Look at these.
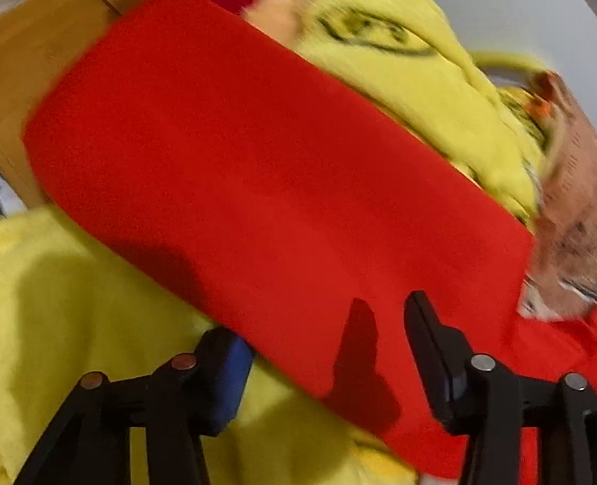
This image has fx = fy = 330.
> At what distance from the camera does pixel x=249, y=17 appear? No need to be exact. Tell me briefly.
Looking through the camera, pixel x=249, y=17 is about 14 centimeters away.
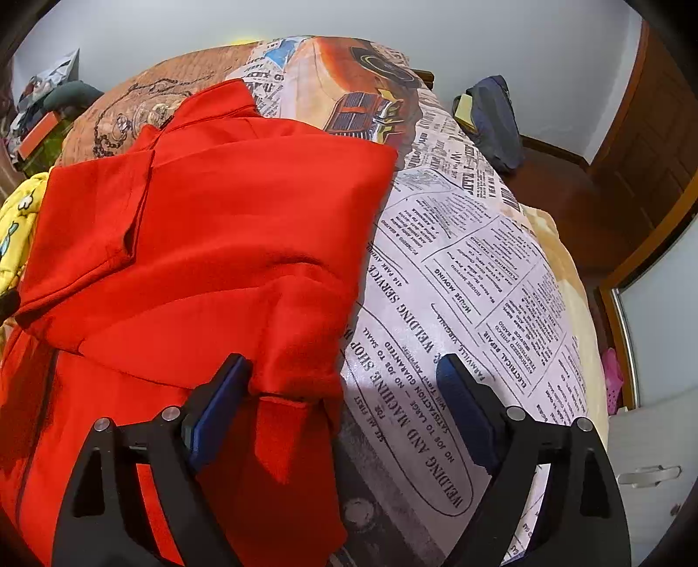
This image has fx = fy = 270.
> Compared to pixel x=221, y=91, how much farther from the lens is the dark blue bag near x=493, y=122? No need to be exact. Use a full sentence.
Seen from the camera, the dark blue bag near x=493, y=122 lies further off than pixel x=221, y=91 by about 64 centimeters.
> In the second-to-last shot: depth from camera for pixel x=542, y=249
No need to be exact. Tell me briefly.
The scene depth at pixel x=542, y=249 is 32 centimeters.
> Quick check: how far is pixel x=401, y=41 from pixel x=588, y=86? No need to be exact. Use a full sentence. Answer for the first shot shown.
The actual distance between pixel x=401, y=41 and pixel x=588, y=86 is close to 124 centimeters.
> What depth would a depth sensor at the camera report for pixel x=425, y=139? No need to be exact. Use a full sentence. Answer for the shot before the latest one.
The distance between the camera and pixel x=425, y=139 comes out to 17 centimeters.
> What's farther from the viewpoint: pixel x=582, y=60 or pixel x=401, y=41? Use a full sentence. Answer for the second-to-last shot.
Of pixel x=582, y=60 and pixel x=401, y=41, the one farther from the camera is pixel x=582, y=60.
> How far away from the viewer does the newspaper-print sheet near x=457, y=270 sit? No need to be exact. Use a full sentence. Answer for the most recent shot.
The camera sees the newspaper-print sheet near x=457, y=270 at a depth of 14 centimeters.
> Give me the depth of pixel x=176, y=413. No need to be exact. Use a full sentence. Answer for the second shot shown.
The distance between the camera and pixel x=176, y=413 comes out to 7 centimeters.
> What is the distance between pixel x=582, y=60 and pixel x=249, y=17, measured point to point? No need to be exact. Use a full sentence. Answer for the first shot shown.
Pixel x=249, y=17 lies at a distance from pixel x=582, y=60 of about 127 centimeters.
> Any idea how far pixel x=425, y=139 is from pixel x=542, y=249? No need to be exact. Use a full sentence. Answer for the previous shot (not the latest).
In the real scene, pixel x=425, y=139 and pixel x=542, y=249 are separated by 28 centimeters, point to point.
